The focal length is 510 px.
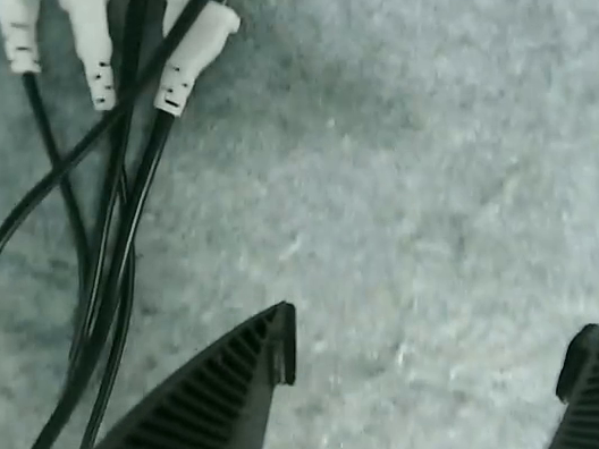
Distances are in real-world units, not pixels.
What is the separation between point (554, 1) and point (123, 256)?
0.575ft

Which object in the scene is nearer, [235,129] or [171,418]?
[171,418]

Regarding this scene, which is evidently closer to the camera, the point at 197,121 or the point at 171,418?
the point at 171,418

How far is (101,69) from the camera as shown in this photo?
0.18m

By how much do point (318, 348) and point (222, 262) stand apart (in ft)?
0.16

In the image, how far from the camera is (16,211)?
0.19m

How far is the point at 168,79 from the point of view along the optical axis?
0.576 feet

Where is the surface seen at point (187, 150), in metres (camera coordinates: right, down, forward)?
(-0.040, -0.027, 0.187)

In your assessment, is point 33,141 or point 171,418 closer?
point 171,418

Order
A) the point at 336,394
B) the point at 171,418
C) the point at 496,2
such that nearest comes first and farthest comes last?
1. the point at 171,418
2. the point at 496,2
3. the point at 336,394

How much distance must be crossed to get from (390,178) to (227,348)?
10.0 cm

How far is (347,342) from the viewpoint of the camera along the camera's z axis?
0.19 metres

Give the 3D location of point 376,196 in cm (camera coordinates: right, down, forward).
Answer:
(2.8, -1.0, 18.5)

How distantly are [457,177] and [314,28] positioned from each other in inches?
2.87

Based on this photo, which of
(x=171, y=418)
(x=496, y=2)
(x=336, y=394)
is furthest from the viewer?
(x=336, y=394)

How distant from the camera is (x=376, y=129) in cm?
18.1

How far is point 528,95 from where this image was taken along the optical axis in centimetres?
17.6

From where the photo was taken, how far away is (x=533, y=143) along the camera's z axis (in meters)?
0.18

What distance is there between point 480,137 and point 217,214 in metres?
0.10

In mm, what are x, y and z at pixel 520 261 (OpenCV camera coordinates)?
(82, 14, 185)

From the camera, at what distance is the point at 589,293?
0.18 m

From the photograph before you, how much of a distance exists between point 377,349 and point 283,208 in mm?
65

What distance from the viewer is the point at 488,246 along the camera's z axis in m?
0.18
